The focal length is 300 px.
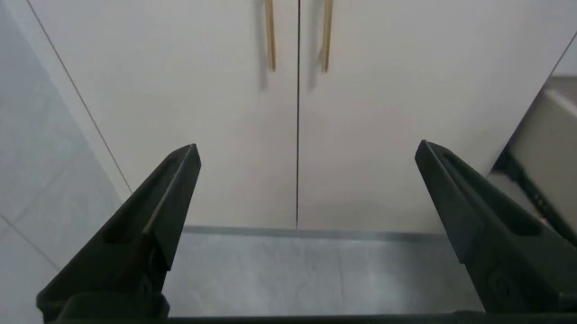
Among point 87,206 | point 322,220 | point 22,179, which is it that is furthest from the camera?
point 322,220

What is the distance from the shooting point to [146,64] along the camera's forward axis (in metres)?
0.48

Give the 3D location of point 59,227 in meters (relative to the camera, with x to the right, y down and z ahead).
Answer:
(-0.425, 0.117, 0.533)

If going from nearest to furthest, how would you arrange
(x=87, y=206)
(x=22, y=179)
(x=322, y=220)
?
(x=22, y=179)
(x=87, y=206)
(x=322, y=220)

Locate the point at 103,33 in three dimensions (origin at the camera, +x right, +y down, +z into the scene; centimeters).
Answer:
(-28.3, -20.1, 44.2)

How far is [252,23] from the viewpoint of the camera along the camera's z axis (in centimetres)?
42.6

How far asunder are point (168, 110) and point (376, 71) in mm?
374

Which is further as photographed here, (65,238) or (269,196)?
(269,196)

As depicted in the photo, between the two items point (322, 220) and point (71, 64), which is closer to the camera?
point (71, 64)

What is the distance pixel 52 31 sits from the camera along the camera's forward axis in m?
0.44

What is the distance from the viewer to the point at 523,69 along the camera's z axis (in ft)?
1.51

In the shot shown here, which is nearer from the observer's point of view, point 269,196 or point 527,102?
point 527,102

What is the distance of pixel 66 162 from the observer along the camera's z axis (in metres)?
0.54

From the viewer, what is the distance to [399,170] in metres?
0.63

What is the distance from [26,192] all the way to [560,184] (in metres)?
0.87

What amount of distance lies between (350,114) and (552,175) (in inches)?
13.79

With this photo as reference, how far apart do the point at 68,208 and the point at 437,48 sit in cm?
71.2

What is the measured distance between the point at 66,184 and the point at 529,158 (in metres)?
0.87

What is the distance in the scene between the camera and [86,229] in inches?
23.81

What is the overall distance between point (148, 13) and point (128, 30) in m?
0.04

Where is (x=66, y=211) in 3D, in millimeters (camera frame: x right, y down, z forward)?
(-423, 91, 549)

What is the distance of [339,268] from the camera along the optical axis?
2.775ft

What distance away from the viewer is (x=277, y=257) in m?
0.88
